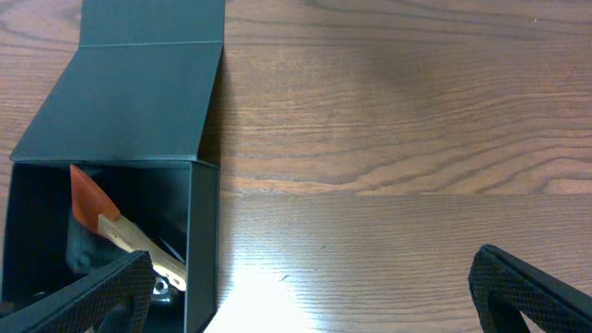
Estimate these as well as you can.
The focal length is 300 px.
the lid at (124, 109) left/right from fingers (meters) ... left 0.199
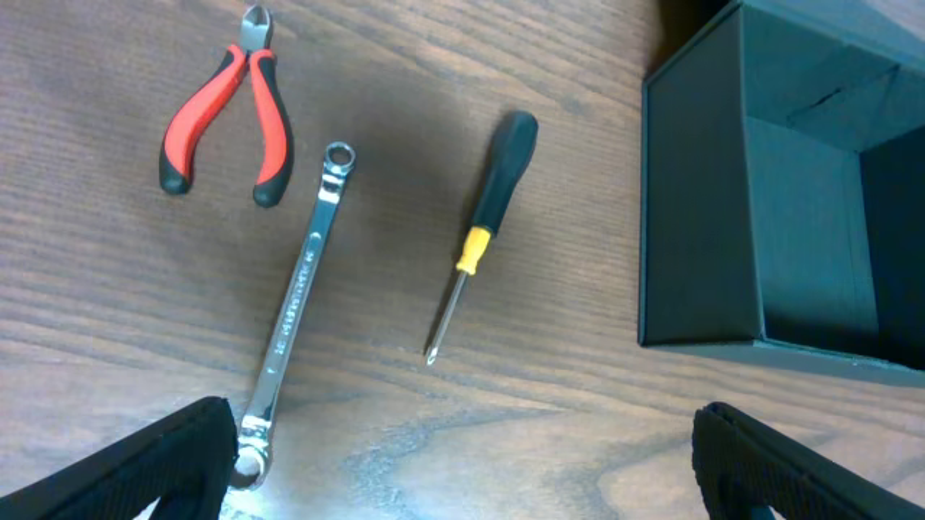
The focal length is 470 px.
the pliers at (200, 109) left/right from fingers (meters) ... left 0.126
